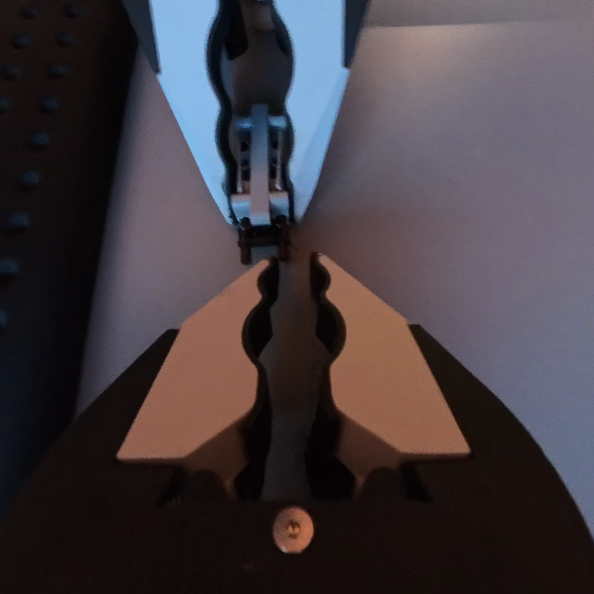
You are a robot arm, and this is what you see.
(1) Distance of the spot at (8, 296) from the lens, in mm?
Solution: Close to 138 millimetres.
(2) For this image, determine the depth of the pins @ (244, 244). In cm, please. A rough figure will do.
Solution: 15 centimetres or so.
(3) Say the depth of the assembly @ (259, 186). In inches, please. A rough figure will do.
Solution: The depth is 6 inches.
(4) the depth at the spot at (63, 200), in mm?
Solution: Roughly 153 millimetres from the viewpoint.
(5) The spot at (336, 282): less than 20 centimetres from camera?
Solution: yes
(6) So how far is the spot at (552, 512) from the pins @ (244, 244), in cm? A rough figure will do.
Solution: My estimate is 13 centimetres.
